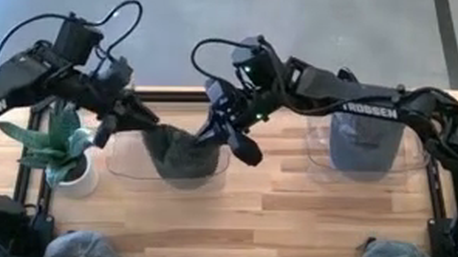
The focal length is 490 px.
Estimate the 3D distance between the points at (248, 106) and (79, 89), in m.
0.288
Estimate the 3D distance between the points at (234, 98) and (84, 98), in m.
0.258
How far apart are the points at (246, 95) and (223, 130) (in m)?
0.075
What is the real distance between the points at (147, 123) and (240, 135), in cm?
17.6
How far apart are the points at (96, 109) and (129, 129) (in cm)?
6.8
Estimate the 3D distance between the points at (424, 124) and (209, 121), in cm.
36.9
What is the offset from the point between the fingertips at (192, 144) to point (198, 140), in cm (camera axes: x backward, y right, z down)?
1.4, 1.2, -0.8
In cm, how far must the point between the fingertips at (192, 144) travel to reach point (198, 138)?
2.1
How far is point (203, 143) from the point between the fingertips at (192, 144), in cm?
2.3
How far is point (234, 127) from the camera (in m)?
0.880
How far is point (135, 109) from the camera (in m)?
0.906
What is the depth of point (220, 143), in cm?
90.9
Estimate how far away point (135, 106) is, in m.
0.901
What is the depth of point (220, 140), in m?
0.905
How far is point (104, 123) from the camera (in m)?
0.807
